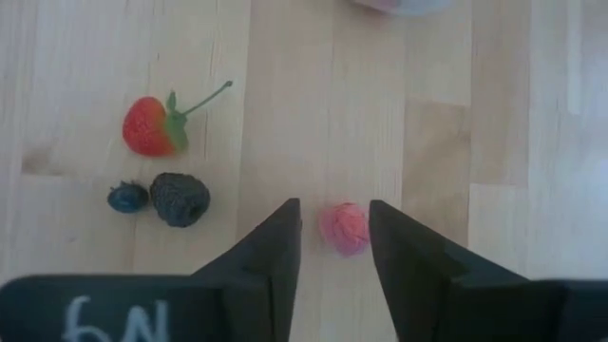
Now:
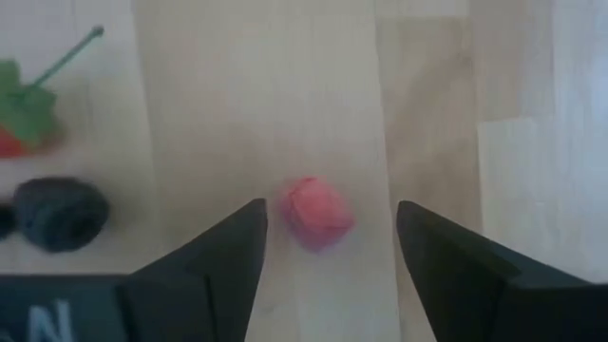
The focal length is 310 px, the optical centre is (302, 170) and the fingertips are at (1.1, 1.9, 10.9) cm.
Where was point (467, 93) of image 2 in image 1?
[464, 161]
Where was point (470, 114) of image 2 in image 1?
[465, 176]
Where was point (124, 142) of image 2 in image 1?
[225, 160]
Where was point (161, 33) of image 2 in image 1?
[266, 91]
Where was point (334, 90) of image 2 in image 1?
[370, 144]
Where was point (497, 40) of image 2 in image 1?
[489, 127]
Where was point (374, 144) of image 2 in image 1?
[394, 186]
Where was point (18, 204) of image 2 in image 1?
[157, 189]
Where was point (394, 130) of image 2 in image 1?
[409, 178]
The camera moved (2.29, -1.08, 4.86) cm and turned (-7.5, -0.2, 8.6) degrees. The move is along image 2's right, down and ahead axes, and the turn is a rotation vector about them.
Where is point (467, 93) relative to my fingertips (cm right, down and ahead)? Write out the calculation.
Same point in image 1: (464, 161)
Lens distortion: small
Without the rotation = (464, 161) rotated by (7.5, 0.2, -8.6) degrees = (462, 95)
Parallax in x = 462 - 467 = -5 px, too small to triangulate
Depth: about 14.5 cm
Right of the camera = (x - centre x) * depth / focal length = (467 - 302) * 14.5 / 310 = 7.7 cm
Down from the camera = (y - centre y) * depth / focal length = (93 - 170) * 14.5 / 310 = -3.6 cm
From the fingertips = (right, down, depth) - fingertips = (7.7, -3.6, 14.5) - (1.1, 1.9, 10.9) = (6.6, -5.5, 3.6) cm
Would the fingertips close on that exact spot? no
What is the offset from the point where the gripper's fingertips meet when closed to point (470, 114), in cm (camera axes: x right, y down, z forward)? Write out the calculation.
Same point in image 1: (465, 176)
Lens distortion: small
Without the rotation = (465, 176) rotated by (7.5, 0.2, -8.6) degrees = (464, 110)
Parallax in x = 464 - 470 = -6 px, too small to triangulate
Depth: about 14.5 cm
Right of the camera = (x - centre x) * depth / focal length = (470 - 302) * 14.5 / 310 = 7.9 cm
Down from the camera = (y - centre y) * depth / focal length = (114 - 170) * 14.5 / 310 = -2.6 cm
From the fingertips = (right, down, depth) - fingertips = (7.9, -2.6, 14.5) - (1.1, 1.9, 10.9) = (6.8, -4.5, 3.6) cm
Would the fingertips close on that exact spot? no
